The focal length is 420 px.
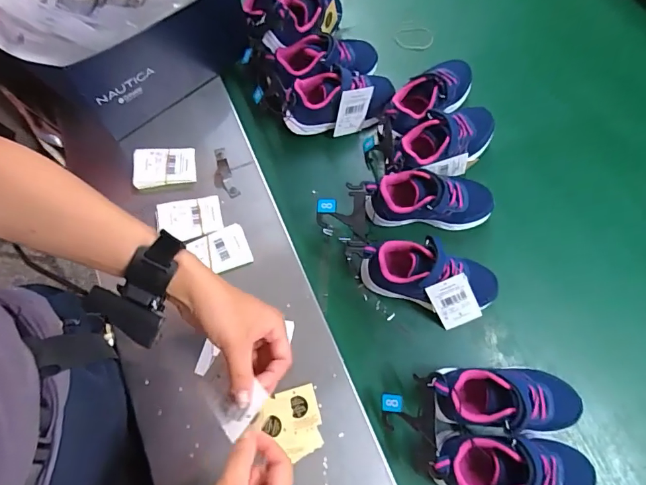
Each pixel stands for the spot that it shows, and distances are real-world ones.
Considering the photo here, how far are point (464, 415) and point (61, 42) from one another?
0.678 meters

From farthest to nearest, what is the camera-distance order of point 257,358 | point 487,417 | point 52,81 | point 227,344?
point 52,81
point 487,417
point 257,358
point 227,344

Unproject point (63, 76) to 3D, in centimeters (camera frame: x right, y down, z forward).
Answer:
(-30.0, -19.1, 48.4)

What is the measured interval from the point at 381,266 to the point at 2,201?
372mm

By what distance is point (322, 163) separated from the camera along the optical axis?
0.628m

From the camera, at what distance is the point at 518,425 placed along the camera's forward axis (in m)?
0.443

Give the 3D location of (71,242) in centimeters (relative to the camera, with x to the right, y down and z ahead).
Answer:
(-20.3, 0.0, 33.9)

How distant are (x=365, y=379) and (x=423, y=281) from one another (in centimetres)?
14.8

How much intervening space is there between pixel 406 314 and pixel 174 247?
31.7cm

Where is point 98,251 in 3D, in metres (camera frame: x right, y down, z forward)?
(-0.184, 0.007, 0.344)

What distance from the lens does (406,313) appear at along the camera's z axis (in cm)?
54.9

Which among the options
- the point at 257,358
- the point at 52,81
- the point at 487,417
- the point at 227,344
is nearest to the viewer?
the point at 227,344

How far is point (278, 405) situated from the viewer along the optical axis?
1.547 feet

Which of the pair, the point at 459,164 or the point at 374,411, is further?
the point at 459,164

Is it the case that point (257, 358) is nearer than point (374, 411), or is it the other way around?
point (257, 358)

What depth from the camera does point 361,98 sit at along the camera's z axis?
1.901 feet

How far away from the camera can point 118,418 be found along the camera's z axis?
1.437ft

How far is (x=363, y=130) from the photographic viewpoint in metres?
0.632

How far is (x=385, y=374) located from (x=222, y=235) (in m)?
0.272

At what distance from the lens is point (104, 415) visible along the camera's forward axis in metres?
0.415

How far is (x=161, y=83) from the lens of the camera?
22.36 inches

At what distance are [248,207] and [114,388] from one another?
0.868 feet

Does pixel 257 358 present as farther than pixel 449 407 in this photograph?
No
